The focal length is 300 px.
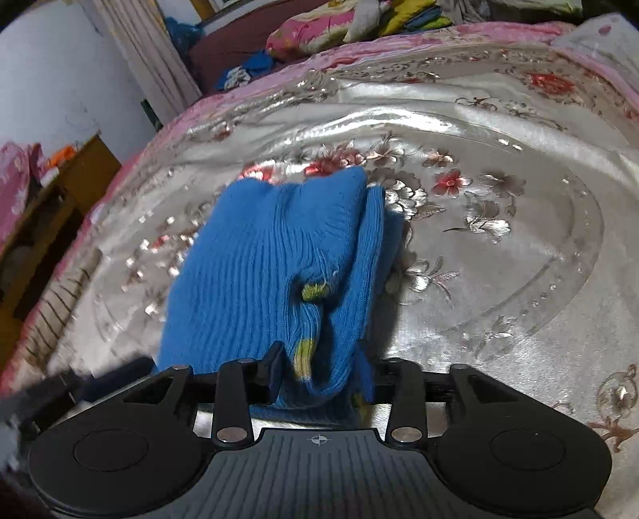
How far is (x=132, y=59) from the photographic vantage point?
1.44 metres

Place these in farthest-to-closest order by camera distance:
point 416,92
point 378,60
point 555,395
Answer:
point 378,60 > point 416,92 > point 555,395

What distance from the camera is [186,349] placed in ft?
0.52

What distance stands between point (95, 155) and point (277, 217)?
61.85 inches

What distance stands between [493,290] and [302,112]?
1.438 ft

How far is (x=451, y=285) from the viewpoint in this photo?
20.3cm

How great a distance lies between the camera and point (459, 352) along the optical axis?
171 mm

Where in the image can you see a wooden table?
[60,192]

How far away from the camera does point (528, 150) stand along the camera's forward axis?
0.839 feet

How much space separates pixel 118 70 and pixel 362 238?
8.626 feet

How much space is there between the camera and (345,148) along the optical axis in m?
0.36

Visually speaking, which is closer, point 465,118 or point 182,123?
point 465,118

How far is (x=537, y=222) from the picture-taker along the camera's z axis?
20.0 centimetres

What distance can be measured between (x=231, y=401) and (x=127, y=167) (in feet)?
4.08

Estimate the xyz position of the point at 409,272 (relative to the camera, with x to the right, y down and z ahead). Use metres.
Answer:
(0.070, -0.002, 0.225)

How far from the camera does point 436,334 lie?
0.608 feet

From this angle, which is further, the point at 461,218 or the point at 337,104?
the point at 337,104

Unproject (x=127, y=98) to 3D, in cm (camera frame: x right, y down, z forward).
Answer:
(-152.0, -139.2, 167.4)
